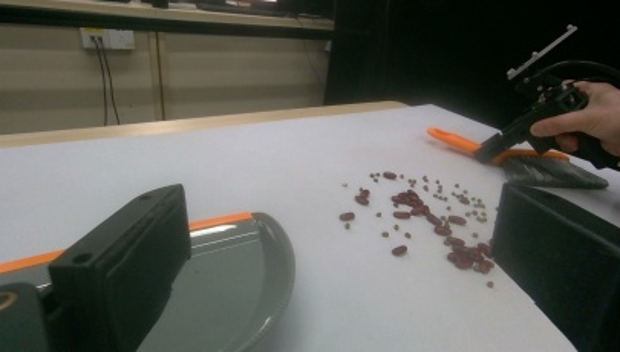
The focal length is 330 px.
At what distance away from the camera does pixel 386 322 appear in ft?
0.721

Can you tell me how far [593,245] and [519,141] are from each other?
43.2 centimetres

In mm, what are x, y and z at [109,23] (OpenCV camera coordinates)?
(-559, -424, 915)

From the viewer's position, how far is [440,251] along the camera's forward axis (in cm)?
29.0

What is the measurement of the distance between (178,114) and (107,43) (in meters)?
0.401

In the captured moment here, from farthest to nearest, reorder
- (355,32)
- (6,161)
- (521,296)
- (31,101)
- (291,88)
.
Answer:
(291,88) > (355,32) > (31,101) > (6,161) > (521,296)

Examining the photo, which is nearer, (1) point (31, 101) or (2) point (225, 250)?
(2) point (225, 250)

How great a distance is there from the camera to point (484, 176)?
0.439 metres

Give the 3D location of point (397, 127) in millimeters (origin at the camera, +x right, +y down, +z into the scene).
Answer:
(151, -83, 576)

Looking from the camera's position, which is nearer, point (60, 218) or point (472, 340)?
point (472, 340)

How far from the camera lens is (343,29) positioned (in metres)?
1.489

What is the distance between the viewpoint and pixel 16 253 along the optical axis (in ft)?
0.765

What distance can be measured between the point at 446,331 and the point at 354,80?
1.562 m

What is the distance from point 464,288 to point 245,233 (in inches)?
6.95

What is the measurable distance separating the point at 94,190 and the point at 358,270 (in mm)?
254

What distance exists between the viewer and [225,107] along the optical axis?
5.399ft

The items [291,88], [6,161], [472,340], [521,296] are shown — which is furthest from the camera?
[291,88]

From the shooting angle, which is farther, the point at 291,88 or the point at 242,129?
the point at 291,88

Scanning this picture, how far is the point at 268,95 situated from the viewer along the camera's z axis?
173.9 cm

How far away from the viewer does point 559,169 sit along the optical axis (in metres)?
0.471

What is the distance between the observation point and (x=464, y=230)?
324 millimetres

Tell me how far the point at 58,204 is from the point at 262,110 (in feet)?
4.993

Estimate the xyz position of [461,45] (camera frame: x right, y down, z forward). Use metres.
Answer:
(0.541, -0.468, 1.183)
